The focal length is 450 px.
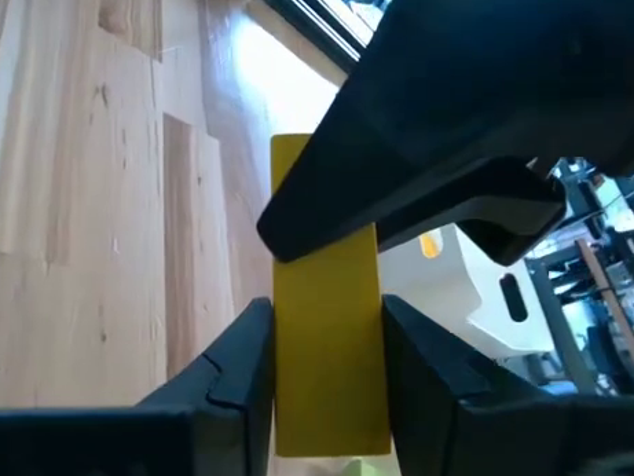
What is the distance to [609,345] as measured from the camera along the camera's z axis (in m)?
2.63

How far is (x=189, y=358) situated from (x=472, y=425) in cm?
16.7

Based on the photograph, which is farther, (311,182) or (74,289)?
(74,289)

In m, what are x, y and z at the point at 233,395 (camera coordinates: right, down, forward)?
(-0.012, 0.022, 0.061)

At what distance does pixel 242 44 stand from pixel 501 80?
0.34m

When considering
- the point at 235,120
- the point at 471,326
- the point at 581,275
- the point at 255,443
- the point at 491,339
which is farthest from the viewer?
the point at 581,275

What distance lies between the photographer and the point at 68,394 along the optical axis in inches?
5.92

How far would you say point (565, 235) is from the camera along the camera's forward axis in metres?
2.87

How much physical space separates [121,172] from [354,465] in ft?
0.68

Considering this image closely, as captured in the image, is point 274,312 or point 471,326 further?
point 471,326

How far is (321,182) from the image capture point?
0.09 meters

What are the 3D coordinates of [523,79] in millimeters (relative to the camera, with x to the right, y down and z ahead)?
(35, -27, 79)

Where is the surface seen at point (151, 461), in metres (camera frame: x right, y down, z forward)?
(-0.013, 0.018, 0.034)

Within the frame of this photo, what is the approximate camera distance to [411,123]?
0.08 metres

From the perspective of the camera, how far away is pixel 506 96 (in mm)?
80

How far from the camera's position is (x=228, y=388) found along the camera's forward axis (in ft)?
0.21

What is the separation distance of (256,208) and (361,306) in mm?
209

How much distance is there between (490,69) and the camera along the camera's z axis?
0.08 m

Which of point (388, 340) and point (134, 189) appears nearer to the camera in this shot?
point (388, 340)

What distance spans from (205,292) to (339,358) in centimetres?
14.7

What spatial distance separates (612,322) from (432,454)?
3.10m

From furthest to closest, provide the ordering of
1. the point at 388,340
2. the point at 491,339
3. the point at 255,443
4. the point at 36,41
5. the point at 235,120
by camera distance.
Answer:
1. the point at 491,339
2. the point at 235,120
3. the point at 36,41
4. the point at 388,340
5. the point at 255,443

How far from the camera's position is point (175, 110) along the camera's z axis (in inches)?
10.69
